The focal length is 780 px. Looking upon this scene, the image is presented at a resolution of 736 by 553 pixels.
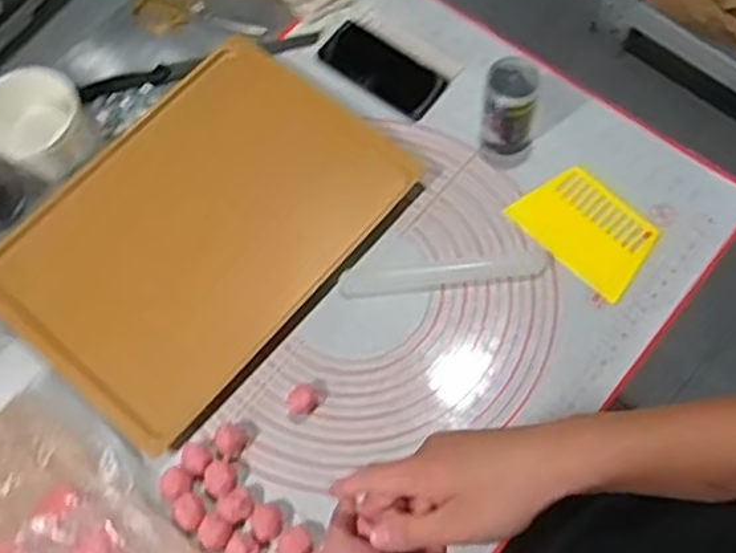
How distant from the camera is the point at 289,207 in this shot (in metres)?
0.914

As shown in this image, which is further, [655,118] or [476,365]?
[655,118]

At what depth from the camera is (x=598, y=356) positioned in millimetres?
821

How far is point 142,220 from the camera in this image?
918 millimetres

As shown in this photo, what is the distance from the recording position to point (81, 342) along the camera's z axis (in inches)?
33.35

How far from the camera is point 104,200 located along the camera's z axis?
92.6 cm

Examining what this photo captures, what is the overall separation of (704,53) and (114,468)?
149.6 cm

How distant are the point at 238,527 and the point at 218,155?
43.0cm

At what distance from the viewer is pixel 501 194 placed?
2.972 ft

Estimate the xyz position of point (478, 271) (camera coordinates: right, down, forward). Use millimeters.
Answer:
(122, -6, 859)

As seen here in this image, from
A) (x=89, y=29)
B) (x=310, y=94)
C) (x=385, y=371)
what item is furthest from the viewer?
(x=89, y=29)

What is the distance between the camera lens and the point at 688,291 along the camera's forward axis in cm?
83.1

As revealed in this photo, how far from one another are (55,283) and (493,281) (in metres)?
0.487

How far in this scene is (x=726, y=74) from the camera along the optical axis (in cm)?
170.0

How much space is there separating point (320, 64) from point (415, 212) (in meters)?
0.245

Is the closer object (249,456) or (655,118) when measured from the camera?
(249,456)

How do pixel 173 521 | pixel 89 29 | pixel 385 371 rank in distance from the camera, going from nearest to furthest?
pixel 173 521
pixel 385 371
pixel 89 29

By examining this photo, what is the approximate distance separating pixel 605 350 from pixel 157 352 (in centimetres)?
48.3

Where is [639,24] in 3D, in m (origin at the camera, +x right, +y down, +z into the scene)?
(0.622, -0.576, 1.780)

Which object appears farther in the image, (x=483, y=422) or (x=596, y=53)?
(x=596, y=53)

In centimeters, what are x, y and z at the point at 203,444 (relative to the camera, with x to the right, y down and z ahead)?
(-16.9, 17.3, 80.3)

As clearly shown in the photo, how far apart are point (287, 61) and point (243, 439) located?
476 mm

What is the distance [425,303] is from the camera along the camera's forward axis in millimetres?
856
